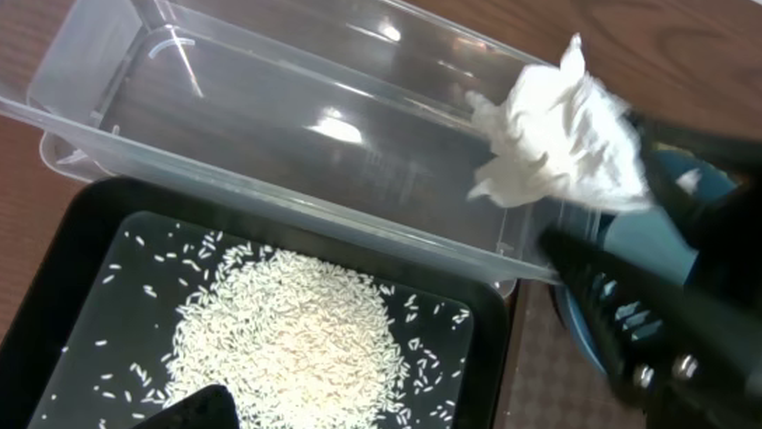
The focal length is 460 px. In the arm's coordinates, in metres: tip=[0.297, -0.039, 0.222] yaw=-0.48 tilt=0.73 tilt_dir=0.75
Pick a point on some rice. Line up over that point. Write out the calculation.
Rice: pixel (285, 337)
Where the gripper would land: (339, 367)
Gap right in the image ≈ -0.036 m
Gap up in the image ≈ 0.020 m
Image right, in the arm's axes = (cos(yaw), sin(yaw)) = (cos(-0.48), sin(-0.48)) = (0.887, -0.462)
Image up, in the arm's axes = (-sin(yaw), cos(yaw)) = (0.462, 0.887)
Move = gap right × image right + gap up × image up = -0.036 × (0.887, -0.462) + 0.020 × (0.462, 0.887) = (-0.023, 0.034) m
New position = tip + move = (0.297, -0.039) + (-0.023, 0.034) = (0.274, -0.005) m
Length of the move = √((-0.023)² + 0.034²) = 0.041 m
Lined up to begin with (within 0.02 m)? 0.041 ≥ 0.02, so no
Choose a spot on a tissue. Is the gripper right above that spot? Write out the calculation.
Tissue: pixel (562, 135)
Where the gripper would land: (339, 367)
Gap right in the image ≈ 0.077 m
Gap up in the image ≈ 0.104 m
Image right, in the arm's axes = (cos(yaw), sin(yaw)) = (cos(-0.48), sin(-0.48)) = (0.887, -0.462)
Image up, in the arm's axes = (-sin(yaw), cos(yaw)) = (0.462, 0.887)
Move = gap right × image right + gap up × image up = 0.077 × (0.887, -0.462) + 0.104 × (0.462, 0.887) = (0.116, 0.057) m
New position = tip + move = (0.297, -0.039) + (0.116, 0.057) = (0.413, 0.018) m
Length of the move = √(0.116² + 0.057²) = 0.129 m
Lined up (within 0.02 m)? 0.129 ≥ 0.02, so no
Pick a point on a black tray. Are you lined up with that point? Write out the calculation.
Black tray: pixel (73, 306)
Where the gripper would land: (339, 367)
Gap right in the image ≈ -0.159 m
Gap up in the image ≈ 0.035 m
Image right, in the arm's axes = (cos(yaw), sin(yaw)) = (cos(-0.48), sin(-0.48)) = (0.887, -0.462)
Image up, in the arm's axes = (-sin(yaw), cos(yaw)) = (0.462, 0.887)
Move = gap right × image right + gap up × image up = -0.159 × (0.887, -0.462) + 0.035 × (0.462, 0.887) = (-0.125, 0.105) m
New position = tip + move = (0.297, -0.039) + (-0.125, 0.105) = (0.172, 0.066) m
Length of the move = √((-0.125)² + 0.105²) = 0.163 m
Lined up (within 0.02 m)? 0.163 ≥ 0.02, so no
